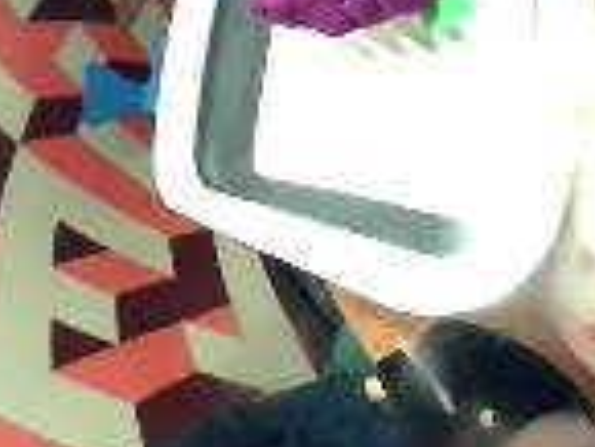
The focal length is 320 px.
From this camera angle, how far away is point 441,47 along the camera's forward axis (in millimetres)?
186

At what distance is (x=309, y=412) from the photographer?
49.2 centimetres

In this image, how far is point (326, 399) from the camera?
1.668 ft

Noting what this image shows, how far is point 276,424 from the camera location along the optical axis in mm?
470

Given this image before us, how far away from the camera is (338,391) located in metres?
0.518

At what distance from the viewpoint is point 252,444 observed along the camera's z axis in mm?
424

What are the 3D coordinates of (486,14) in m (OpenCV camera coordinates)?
(0.107, -0.132, 0.156)

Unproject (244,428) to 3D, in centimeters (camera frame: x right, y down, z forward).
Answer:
(-9.7, 33.5, 45.7)

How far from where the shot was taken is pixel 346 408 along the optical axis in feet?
1.571

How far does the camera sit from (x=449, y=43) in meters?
0.180

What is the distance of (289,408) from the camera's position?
1.663 feet
